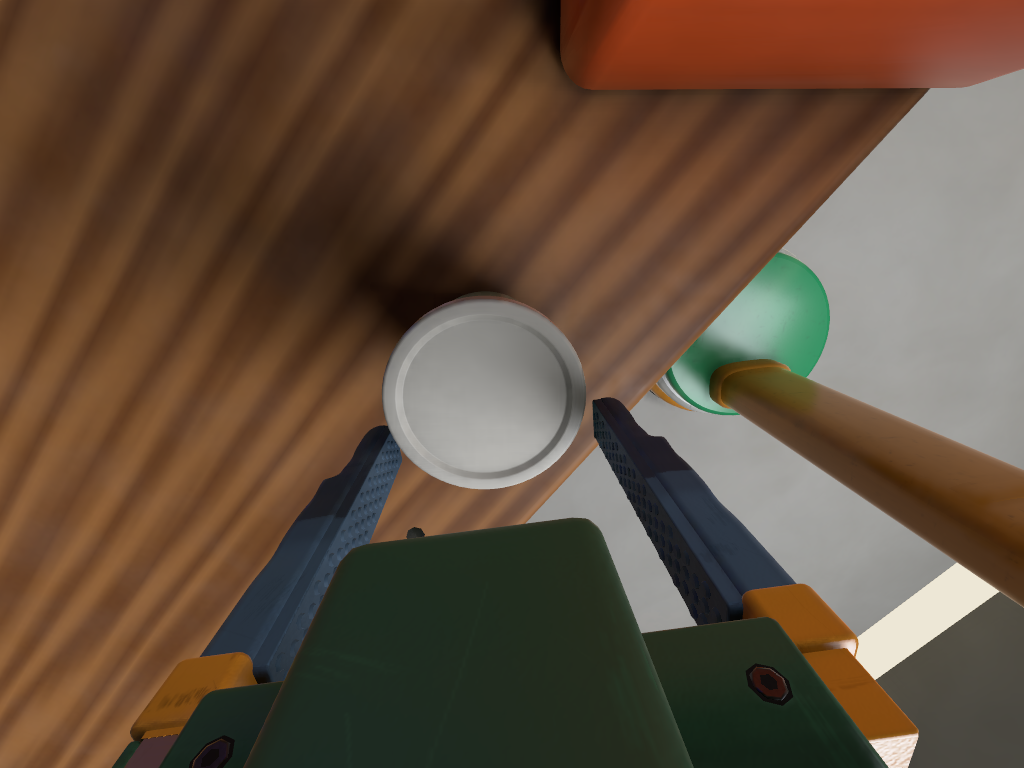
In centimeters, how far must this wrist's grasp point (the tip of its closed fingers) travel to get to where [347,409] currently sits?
9.4

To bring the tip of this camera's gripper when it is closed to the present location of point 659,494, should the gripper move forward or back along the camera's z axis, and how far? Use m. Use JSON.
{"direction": "back", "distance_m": 0.065}

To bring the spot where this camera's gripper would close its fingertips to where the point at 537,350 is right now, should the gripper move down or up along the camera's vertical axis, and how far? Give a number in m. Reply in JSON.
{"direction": "up", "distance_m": 0.031}

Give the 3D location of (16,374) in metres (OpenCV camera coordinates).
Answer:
(-0.245, -0.005, 0.199)

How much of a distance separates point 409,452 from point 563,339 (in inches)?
2.70

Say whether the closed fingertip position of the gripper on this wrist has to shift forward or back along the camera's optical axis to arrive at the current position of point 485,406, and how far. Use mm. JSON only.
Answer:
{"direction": "back", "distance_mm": 23}

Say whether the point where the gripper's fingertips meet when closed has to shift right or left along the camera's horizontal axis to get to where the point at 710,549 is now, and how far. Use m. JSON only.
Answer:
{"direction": "right", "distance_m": 0.047}

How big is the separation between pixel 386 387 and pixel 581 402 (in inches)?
2.69

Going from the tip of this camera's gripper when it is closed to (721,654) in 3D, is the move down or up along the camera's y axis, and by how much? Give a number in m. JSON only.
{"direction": "down", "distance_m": 0.016}

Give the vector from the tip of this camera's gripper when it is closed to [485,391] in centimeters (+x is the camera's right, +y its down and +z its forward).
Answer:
(-0.3, -1.6, -2.4)

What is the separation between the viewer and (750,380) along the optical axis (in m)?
0.78

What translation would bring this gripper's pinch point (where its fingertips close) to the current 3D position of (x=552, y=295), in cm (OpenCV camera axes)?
(2.7, -6.3, 3.4)

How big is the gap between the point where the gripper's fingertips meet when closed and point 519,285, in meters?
0.07

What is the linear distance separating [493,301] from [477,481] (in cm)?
6.8

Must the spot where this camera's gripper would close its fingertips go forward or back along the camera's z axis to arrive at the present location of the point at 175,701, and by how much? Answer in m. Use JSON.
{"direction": "back", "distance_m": 0.105}

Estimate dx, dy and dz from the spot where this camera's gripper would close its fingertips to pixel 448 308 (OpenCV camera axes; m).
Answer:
(-0.014, -0.044, -0.036)

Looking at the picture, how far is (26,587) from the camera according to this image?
0.24m

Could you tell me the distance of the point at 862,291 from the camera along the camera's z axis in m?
1.02

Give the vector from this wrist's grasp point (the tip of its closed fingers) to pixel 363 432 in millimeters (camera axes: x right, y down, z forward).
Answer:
(-74, 7, 52)

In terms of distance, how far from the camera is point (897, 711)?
54 millimetres
